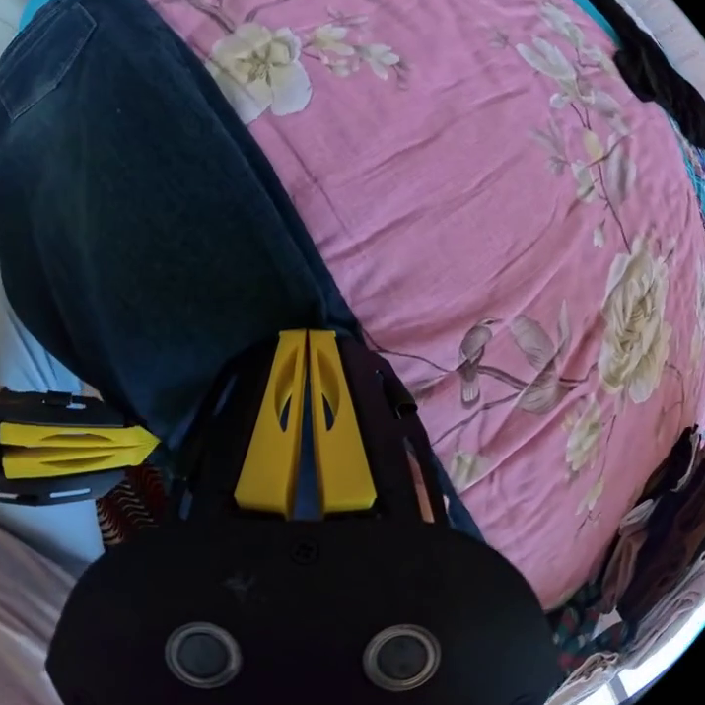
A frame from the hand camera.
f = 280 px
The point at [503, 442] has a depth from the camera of 181 millimeters.
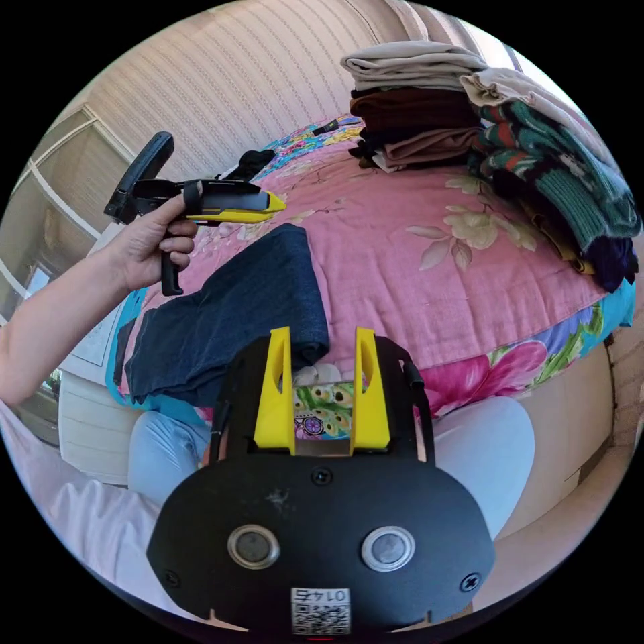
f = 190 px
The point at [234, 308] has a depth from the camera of 260 millimeters.
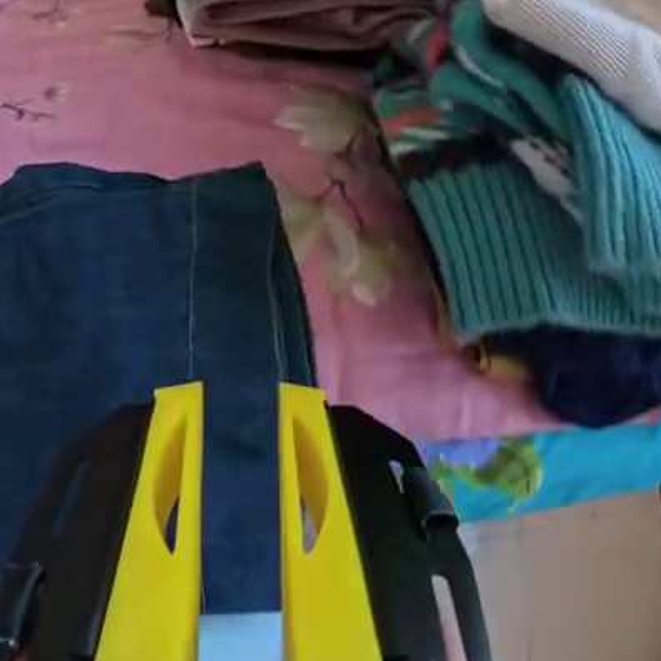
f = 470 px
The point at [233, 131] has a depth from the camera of 356 millimeters.
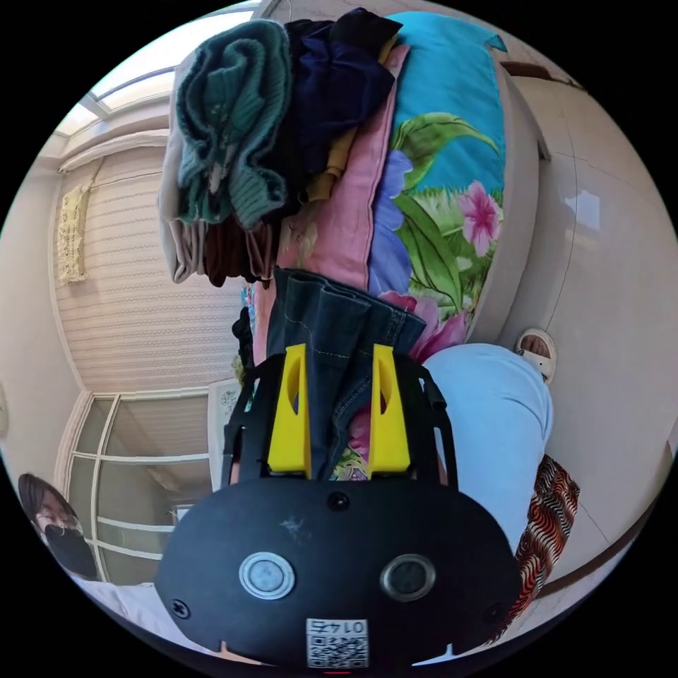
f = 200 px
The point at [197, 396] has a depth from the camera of 1853 millimeters.
